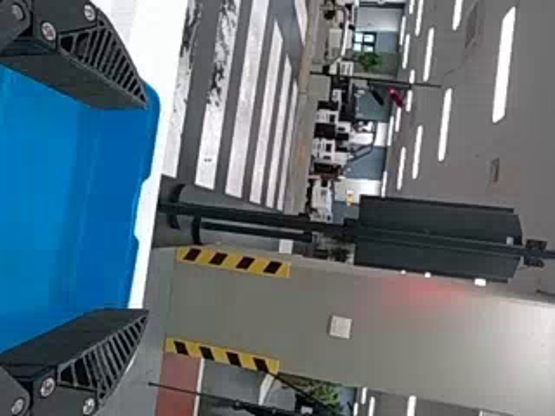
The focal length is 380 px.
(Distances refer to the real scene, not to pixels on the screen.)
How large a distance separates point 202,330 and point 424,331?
4.736 feet

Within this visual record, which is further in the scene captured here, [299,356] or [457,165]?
[457,165]

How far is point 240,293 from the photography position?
2531mm

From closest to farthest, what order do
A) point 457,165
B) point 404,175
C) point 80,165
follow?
point 80,165 < point 457,165 < point 404,175

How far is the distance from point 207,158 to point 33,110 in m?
2.601

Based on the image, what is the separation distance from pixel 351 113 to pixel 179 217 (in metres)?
7.186

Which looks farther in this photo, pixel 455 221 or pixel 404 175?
pixel 404 175

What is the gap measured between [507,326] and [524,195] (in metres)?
1.775

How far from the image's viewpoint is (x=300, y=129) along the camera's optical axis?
26.152ft

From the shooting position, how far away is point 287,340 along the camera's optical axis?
246.5cm

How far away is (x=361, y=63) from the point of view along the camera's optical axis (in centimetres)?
885.8

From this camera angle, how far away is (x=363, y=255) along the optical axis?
1.786 m

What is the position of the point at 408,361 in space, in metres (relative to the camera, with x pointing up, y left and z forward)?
(-0.963, -0.819, 2.340)

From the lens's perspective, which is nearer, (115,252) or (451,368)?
(115,252)

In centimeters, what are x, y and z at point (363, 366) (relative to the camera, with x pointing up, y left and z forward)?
(-101.0, -54.4, 238.1)

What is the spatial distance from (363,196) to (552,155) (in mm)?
2352

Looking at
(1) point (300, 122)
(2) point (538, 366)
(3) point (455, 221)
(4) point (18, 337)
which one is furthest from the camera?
(1) point (300, 122)

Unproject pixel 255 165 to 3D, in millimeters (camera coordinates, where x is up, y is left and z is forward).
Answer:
(504, 257, 4473)

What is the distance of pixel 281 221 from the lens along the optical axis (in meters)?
1.751

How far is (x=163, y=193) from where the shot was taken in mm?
2359

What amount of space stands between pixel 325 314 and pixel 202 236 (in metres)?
1.216

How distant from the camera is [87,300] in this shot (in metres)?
0.500

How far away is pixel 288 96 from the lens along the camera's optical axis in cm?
610.8
